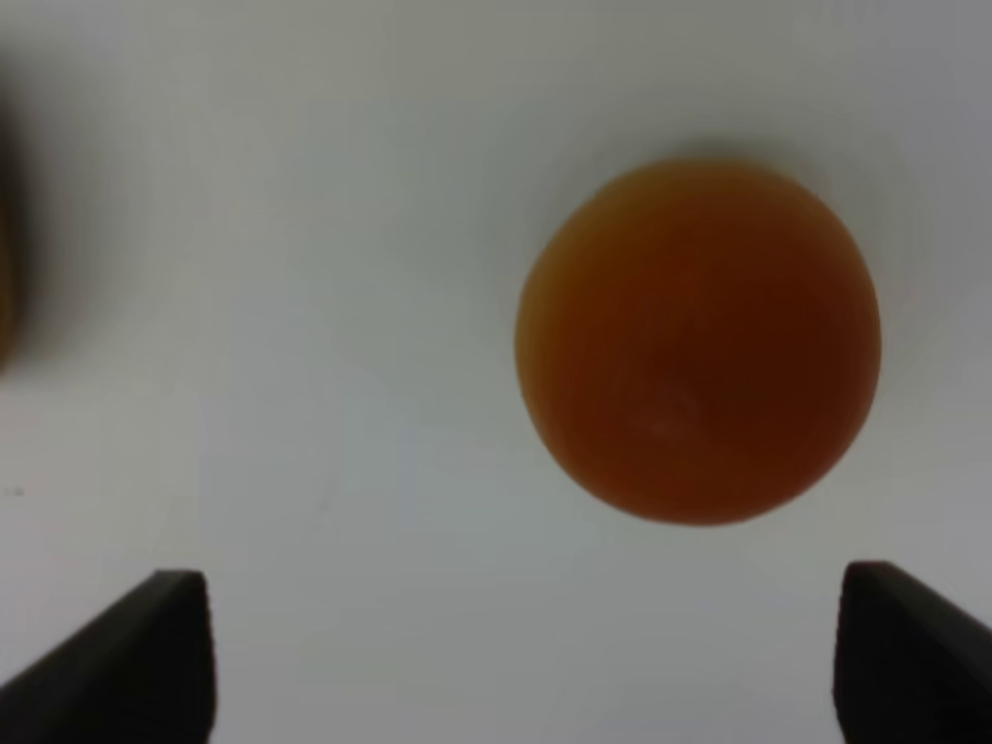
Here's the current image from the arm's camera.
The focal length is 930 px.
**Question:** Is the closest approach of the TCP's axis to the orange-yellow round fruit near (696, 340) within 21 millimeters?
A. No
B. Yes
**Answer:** A. No

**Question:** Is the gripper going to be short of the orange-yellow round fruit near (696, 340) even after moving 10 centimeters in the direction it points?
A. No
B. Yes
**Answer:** A. No

